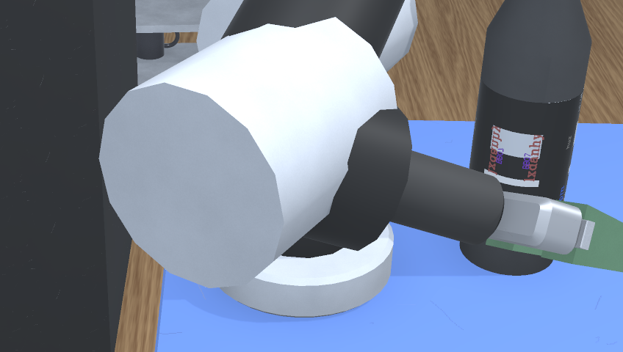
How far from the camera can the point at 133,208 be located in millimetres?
587

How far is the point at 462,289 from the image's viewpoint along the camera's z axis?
891mm

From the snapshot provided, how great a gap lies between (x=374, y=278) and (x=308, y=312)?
0.183 ft

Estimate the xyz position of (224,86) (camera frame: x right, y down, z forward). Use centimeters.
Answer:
(-4.0, -4.1, 54.0)

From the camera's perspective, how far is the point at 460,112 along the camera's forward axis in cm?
258.3

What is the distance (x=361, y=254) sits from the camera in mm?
863

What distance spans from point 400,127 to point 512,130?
264mm

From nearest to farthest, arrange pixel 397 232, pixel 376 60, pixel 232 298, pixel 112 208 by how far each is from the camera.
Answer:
1. pixel 376 60
2. pixel 232 298
3. pixel 397 232
4. pixel 112 208

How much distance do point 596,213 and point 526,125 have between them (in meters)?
0.201

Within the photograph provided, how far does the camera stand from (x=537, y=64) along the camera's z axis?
82.2 centimetres

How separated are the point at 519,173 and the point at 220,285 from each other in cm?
35.5

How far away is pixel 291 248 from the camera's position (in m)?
0.853

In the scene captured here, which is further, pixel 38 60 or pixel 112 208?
pixel 112 208

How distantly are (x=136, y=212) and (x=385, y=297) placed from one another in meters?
0.332

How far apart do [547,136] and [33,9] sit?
83.0cm

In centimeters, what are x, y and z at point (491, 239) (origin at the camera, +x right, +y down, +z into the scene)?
(11.1, 3.9, 71.9)

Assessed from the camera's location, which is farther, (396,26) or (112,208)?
(112,208)

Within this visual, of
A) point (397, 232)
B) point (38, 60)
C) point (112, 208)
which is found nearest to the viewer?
point (397, 232)

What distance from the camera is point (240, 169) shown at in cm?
53.9

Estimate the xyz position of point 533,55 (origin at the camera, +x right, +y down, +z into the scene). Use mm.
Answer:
(155, -85, 820)

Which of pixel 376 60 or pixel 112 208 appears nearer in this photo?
pixel 376 60

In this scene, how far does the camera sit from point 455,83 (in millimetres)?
2713

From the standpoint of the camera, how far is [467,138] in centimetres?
111.0
